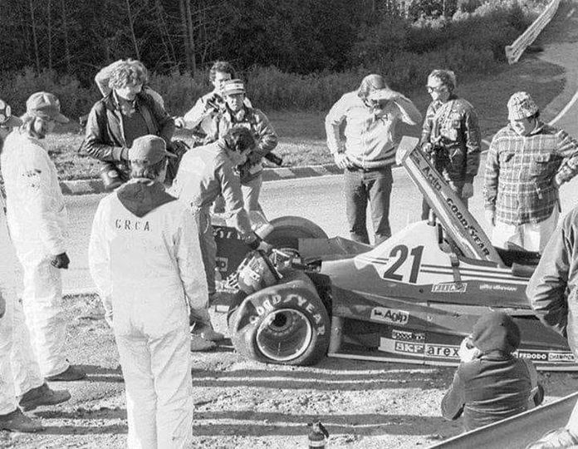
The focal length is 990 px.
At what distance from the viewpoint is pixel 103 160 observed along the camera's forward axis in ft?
28.5

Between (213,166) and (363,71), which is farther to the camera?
(363,71)

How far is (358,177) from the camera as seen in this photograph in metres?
9.84

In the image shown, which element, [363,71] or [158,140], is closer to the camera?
[158,140]

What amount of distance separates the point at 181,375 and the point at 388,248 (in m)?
2.45

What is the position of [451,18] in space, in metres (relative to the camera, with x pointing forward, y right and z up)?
(35.06, 5.74, 7.27)

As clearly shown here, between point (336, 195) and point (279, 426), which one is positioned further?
point (336, 195)

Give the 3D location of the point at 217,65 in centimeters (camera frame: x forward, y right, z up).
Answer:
(1070, -78, 172)

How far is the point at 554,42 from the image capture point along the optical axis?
3133 cm

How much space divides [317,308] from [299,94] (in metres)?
15.4

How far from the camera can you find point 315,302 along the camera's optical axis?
7434mm

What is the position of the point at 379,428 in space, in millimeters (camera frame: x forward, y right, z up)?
(6742, 619, -1387)

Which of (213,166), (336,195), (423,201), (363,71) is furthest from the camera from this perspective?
(363,71)

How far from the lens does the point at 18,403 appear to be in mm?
6934

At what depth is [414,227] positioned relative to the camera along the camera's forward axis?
25.4ft

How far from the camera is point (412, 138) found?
8.18 m

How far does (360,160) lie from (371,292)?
2.31 metres

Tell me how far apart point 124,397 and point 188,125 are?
4080 mm

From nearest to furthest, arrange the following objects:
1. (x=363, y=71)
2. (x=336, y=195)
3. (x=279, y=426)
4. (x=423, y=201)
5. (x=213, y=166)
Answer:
(x=279, y=426), (x=213, y=166), (x=423, y=201), (x=336, y=195), (x=363, y=71)

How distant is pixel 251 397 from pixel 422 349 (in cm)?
140

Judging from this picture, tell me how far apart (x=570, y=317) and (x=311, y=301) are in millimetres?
2616

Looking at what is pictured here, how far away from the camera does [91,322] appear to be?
8922mm

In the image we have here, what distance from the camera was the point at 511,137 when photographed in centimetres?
839
